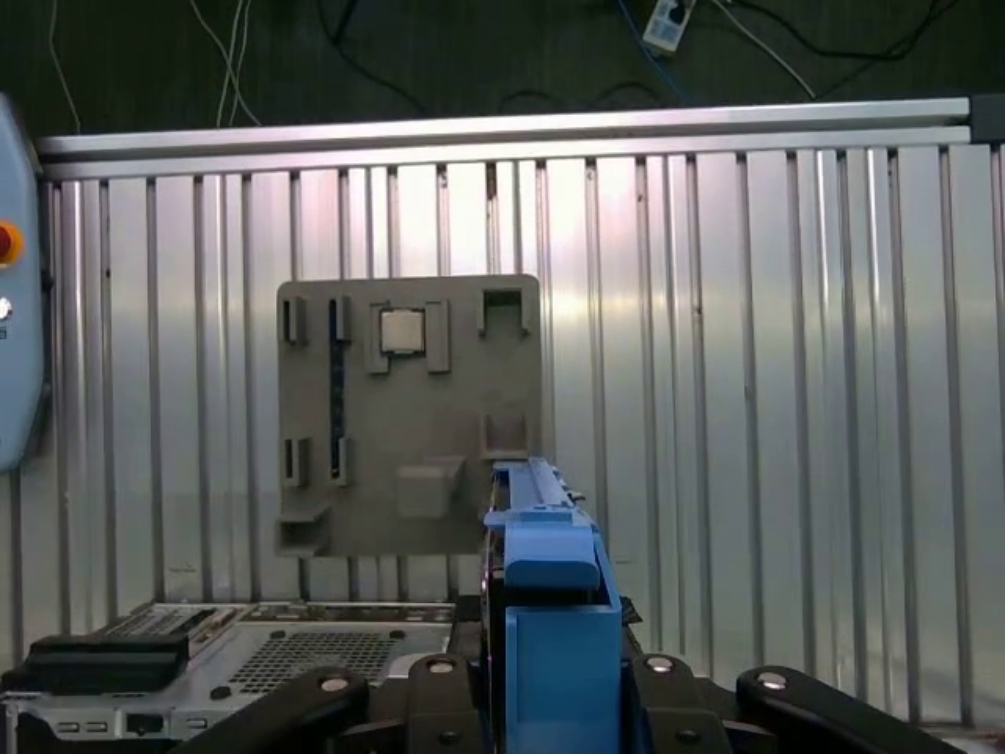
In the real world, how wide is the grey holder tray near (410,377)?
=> 20.5 cm
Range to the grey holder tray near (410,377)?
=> 48.9 cm
